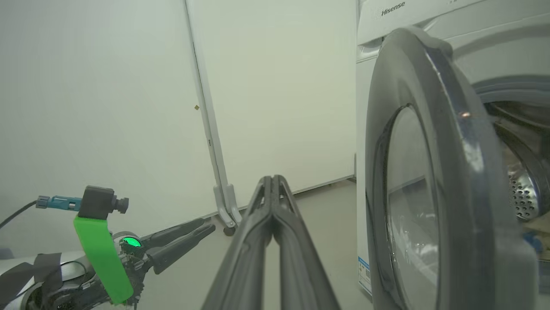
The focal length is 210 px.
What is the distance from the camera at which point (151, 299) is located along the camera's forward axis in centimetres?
77.6

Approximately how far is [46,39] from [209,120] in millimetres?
717

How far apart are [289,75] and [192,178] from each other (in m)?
0.773

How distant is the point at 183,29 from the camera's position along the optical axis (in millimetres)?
1004

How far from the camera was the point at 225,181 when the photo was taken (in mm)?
1183

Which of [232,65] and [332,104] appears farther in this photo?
[332,104]

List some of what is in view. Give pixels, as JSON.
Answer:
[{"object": "door", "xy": [455, 172]}]

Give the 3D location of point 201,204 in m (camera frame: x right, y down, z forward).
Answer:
(-0.414, 0.284, 1.193)

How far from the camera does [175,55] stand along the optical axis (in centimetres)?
101.5

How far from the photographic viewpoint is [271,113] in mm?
1166

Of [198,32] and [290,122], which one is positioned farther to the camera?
[290,122]

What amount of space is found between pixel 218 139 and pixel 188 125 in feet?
0.552

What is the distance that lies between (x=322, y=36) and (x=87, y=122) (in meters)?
1.250

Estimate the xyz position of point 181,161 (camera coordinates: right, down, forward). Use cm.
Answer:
(-49.5, 3.6, 111.5)

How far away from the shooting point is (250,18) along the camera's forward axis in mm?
1023

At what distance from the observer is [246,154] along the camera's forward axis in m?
1.180

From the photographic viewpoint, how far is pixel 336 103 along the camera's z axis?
1262 mm
